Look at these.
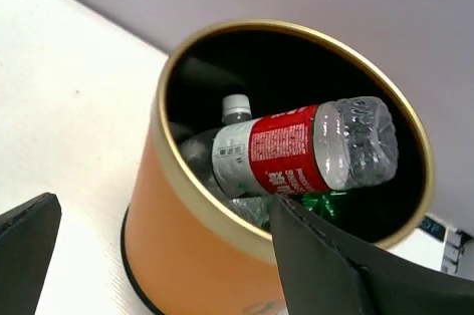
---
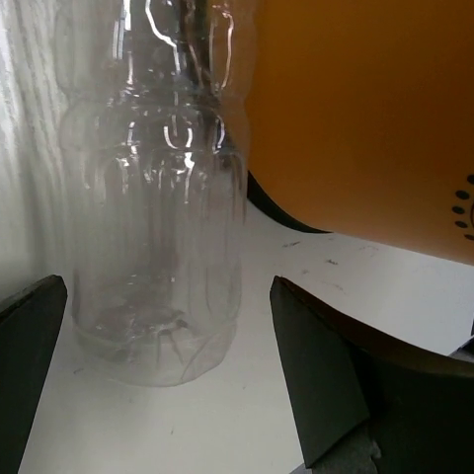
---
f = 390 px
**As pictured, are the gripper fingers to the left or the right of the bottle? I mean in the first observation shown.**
Left

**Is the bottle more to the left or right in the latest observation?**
Left

